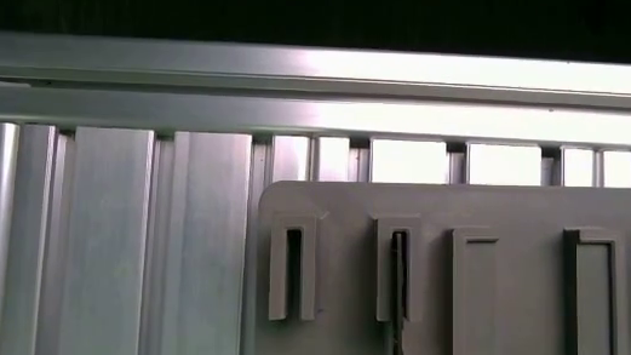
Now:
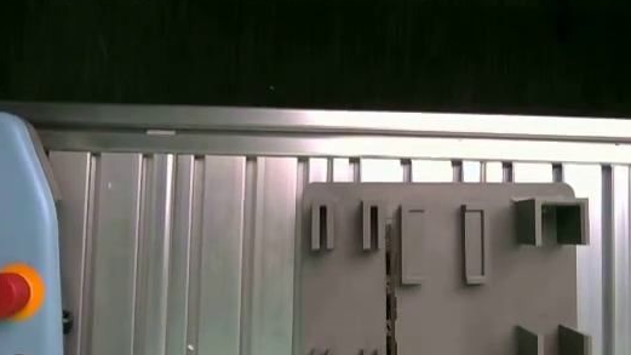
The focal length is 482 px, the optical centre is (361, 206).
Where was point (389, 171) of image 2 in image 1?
[425, 164]
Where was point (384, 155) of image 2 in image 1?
[416, 133]
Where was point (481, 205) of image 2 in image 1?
[606, 232]
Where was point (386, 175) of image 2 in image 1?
[420, 171]
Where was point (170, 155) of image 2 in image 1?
[10, 125]
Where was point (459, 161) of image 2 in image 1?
[554, 148]
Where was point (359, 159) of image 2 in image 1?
[368, 139]
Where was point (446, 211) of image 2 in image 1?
[536, 242]
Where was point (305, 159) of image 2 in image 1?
[267, 137]
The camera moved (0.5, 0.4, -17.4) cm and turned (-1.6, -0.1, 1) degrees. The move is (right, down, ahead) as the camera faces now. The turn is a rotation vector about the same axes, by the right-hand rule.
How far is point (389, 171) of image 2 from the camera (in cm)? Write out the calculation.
Match in image 1: (425, 164)
Lens distortion: small
Corrected for the turn = (425, 164) rotated by (1.6, 0.1, -1) degrees = (425, 149)
Parallax in x = 425 − 389 = 36 px
Pixels from centre = 425 − 361 = 64 px
Depth = (focal length × move right − pixels from centre × move ahead) / parallax = (482 × 0.5 − 64 × (-17.4)) / 36 = (241 − (-1113.6)) / 36 = 1354.6 / 36 = 37.6 cm
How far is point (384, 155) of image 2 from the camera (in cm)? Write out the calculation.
Match in image 1: (416, 133)
Lens distortion: small
Corrected for the turn = (416, 133) rotated by (1.6, 0.1, -1) degrees = (416, 118)
Parallax in y = 118 − 155 = -37 px
Pixels from centre = 118 − 206 = -88 px
Depth = (focal length × move down − pixels from centre × move ahead) / parallax = (482 × 0.4 − (-88) × (-17.4)) / (-37) = (192.8 − 1531.2) / (-37) = -1338.4 / (-37) = 36.2 cm
